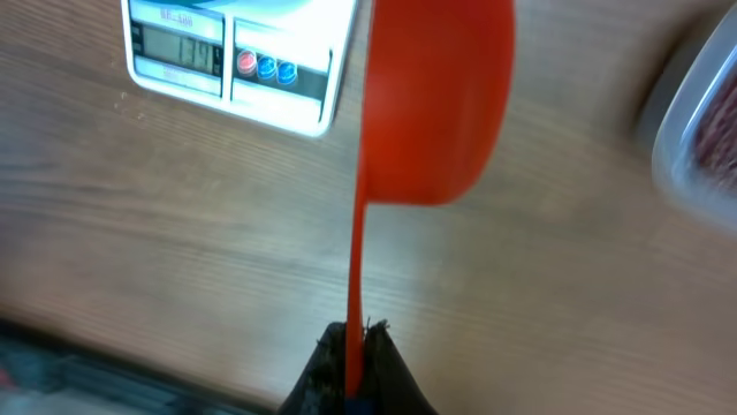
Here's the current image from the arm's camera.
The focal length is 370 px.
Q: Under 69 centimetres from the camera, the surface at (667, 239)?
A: Yes
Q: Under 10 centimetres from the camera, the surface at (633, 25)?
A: No
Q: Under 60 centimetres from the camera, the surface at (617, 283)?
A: Yes
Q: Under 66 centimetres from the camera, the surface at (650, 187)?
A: Yes
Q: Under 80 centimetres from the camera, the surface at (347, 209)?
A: Yes
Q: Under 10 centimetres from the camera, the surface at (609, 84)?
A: No
